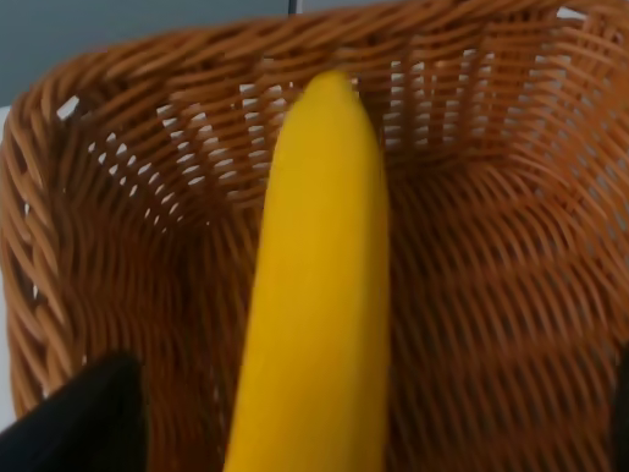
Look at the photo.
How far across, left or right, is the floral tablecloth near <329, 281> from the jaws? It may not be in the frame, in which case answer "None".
None
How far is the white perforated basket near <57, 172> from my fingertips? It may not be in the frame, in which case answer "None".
None
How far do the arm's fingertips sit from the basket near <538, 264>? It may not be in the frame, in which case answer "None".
12.2 cm
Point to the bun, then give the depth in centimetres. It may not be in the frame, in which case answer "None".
None
